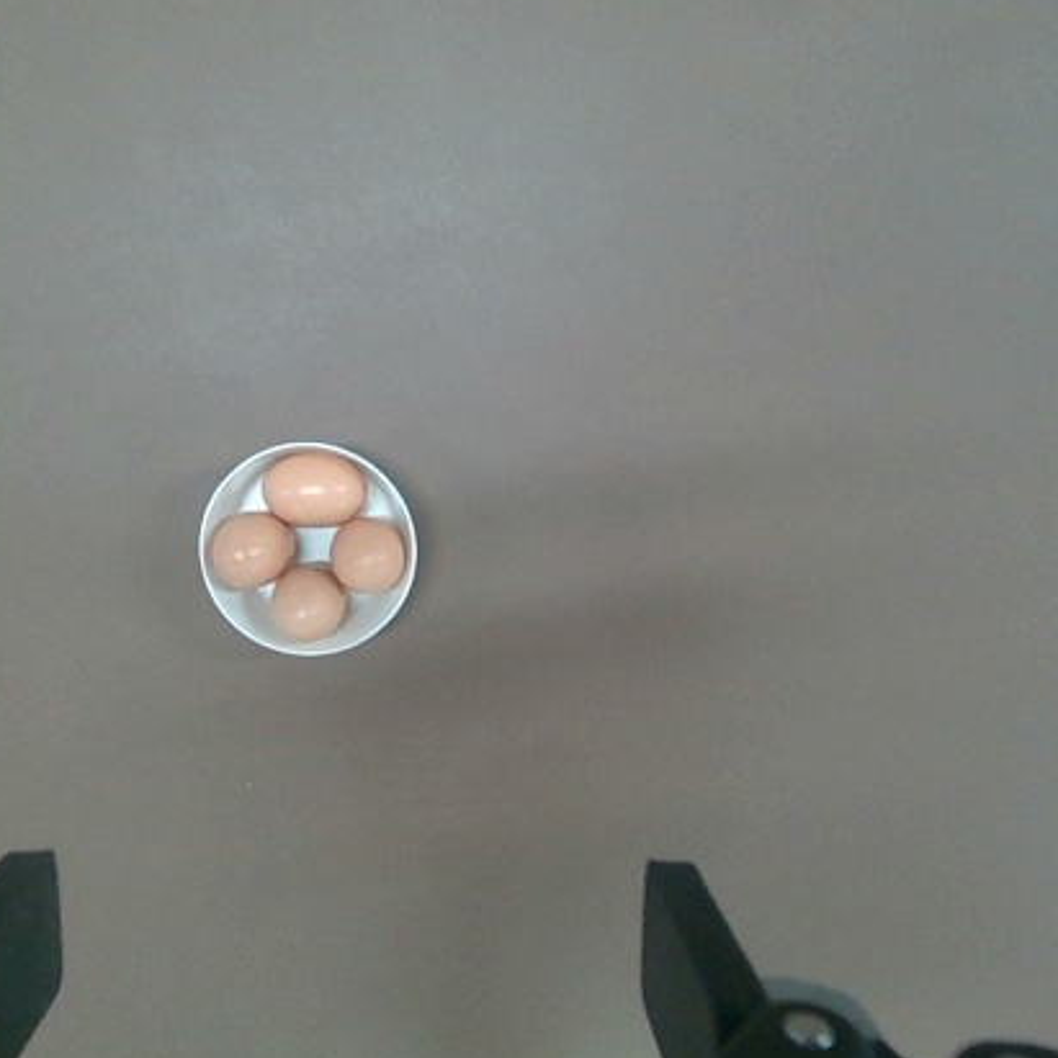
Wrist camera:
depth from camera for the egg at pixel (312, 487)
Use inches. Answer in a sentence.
The distance between the lens and the egg at pixel (312, 487) is 21.5 inches.
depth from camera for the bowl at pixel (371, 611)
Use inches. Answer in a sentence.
The distance between the lens and the bowl at pixel (371, 611) is 22.0 inches.
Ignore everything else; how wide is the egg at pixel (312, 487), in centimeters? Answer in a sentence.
The egg at pixel (312, 487) has a width of 5.7 centimeters.
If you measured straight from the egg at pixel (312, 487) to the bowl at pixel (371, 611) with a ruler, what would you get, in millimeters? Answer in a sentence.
distance from the egg at pixel (312, 487) to the bowl at pixel (371, 611) is roughly 77 millimeters
